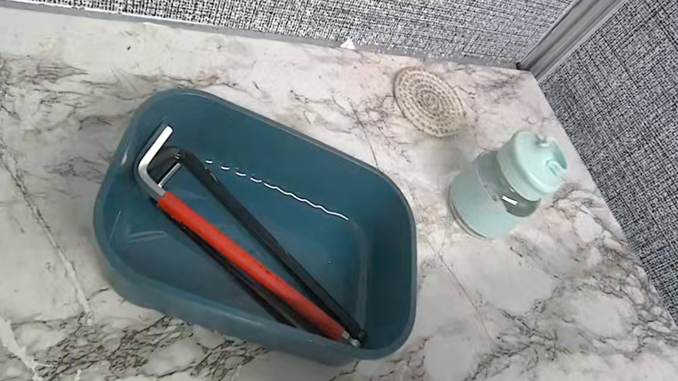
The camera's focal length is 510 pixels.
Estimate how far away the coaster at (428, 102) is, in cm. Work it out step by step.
Real size ~ 10.7 cm
Edge pixels: (397, 71), (459, 133)
Size in pixels = sqrt((459 - 397)**2 + (133 - 71)**2) = 88 px
Depth = focal length * real size / size in pixels = 510 * 10.7 / 88 = 62.0 cm
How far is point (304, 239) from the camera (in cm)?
45.5
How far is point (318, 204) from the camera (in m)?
0.478
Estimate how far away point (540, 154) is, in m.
0.501
